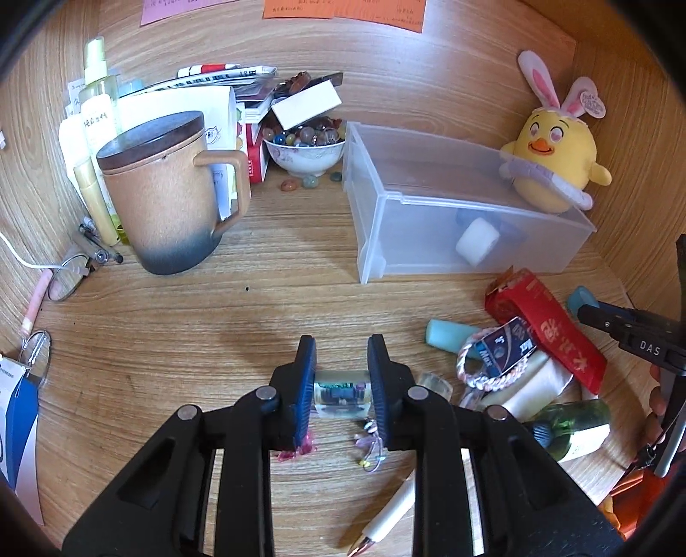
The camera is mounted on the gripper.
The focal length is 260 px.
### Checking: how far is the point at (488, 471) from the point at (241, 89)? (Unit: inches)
About 11.2 inches

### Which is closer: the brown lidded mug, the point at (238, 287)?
The brown lidded mug

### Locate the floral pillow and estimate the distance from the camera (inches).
Not in this picture

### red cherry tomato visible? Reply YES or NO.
NO

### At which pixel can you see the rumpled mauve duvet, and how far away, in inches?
Not in this picture

